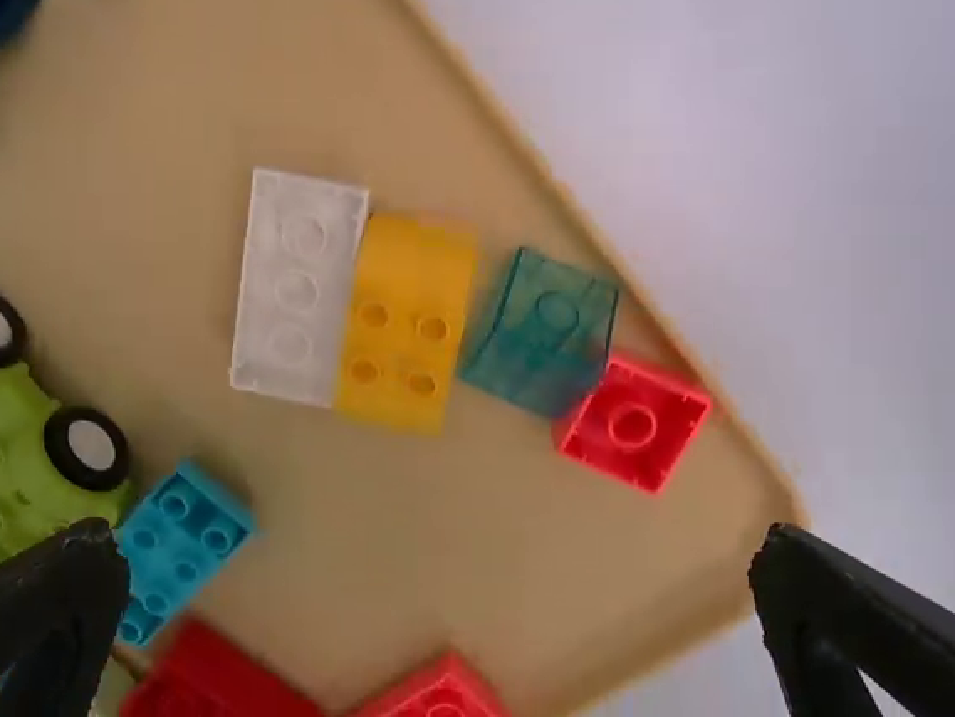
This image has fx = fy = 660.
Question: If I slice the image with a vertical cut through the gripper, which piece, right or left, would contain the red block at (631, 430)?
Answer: right

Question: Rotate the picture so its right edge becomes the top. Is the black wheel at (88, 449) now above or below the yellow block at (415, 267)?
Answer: below

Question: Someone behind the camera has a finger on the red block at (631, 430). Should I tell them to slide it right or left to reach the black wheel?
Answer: left

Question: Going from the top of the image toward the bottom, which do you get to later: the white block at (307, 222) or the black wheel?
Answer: the black wheel

